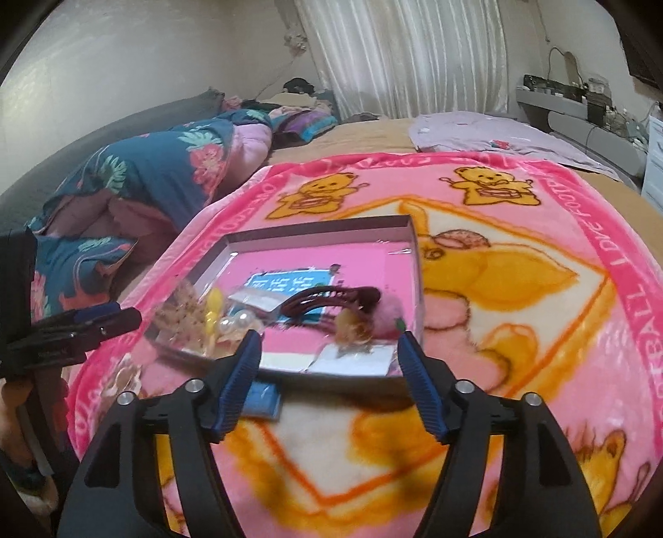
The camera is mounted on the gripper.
Does the spot at pixel x=151, y=306 lie farther from the camera than the spot at pixel x=315, y=137?

no

ok so the spot at pixel x=312, y=313 and the spot at pixel x=407, y=411, which one is further away from the camera in this shot
Use a full sentence.

Measured from the camera, the farther of the spot at pixel x=312, y=313 and the spot at pixel x=407, y=411 is the spot at pixel x=312, y=313.

What's the camera's distance to the spot at pixel x=390, y=103? Use a full sentence.

From the viewpoint of this photo, the spot at pixel x=390, y=103 is 2127 millimetres away.

Estimate the distance between the camera and the spot at pixel x=477, y=261. Use a full sentence.

The camera is separated from the spot at pixel x=477, y=261 by 272 millimetres.

Is the spot at pixel x=184, y=87 at less than 760 millimetres from the camera?

no

How far off is the spot at pixel x=407, y=411 from the spot at pixel x=390, y=103? Use a full sentence.

Between the spot at pixel x=390, y=103 and the spot at pixel x=407, y=411, the distance is 2736 millimetres.

